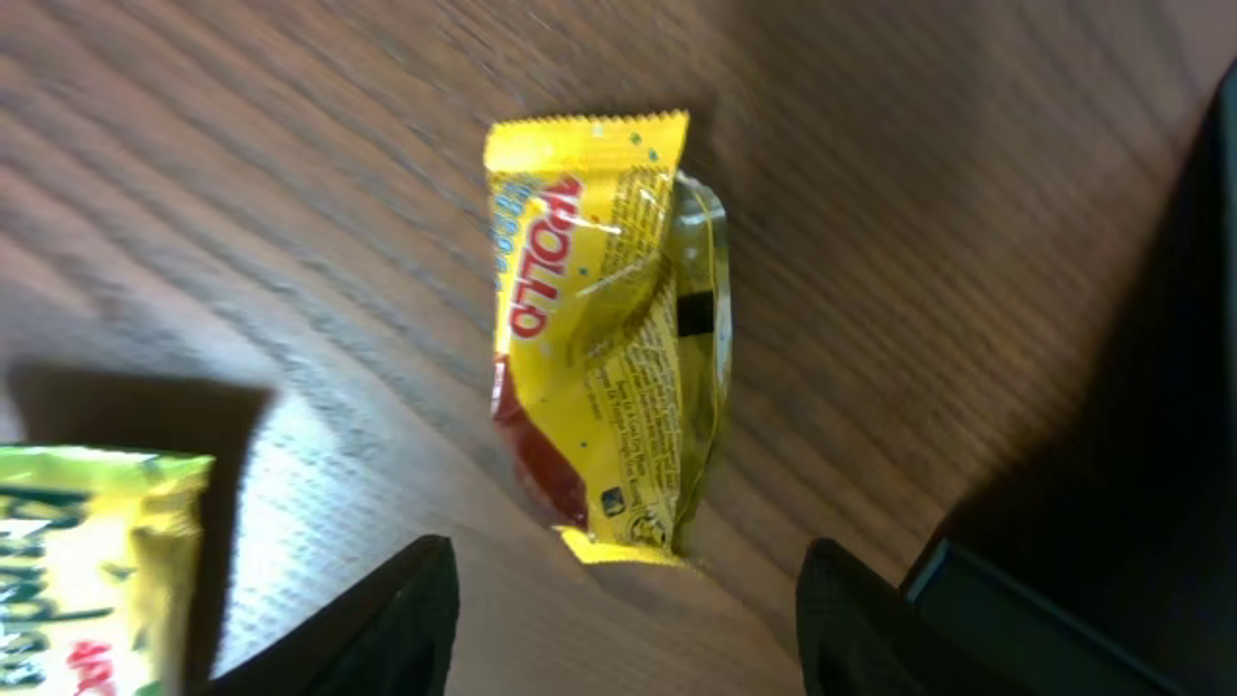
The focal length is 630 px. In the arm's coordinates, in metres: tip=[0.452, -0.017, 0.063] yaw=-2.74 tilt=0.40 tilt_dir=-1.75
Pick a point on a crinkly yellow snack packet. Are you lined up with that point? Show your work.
Crinkly yellow snack packet: at (611, 331)
Spot straight below the gripper: (576, 482)
Error right in the image: about 0.007 m
Error up in the image: about 0.032 m
Image right, in the arm's axes = (cos(yaw), sin(yaw)) = (cos(-2.74), sin(-2.74)) = (-0.920, -0.391)
Image up, in the arm's axes = (-sin(yaw), cos(yaw)) = (0.391, -0.920)
Move = error right * image right + error up * image up = 0.007 * (-0.920, -0.391) + 0.032 * (0.391, -0.920) = (0.006, -0.032) m
Goal = tip + move = (0.452, -0.017) + (0.006, -0.032) = (0.458, -0.049) m
Length of the move = sqrt(0.006^2 + (-0.032)^2) = 0.033 m
Lined up (within 0.02 m)? 0.033 >= 0.02, so no
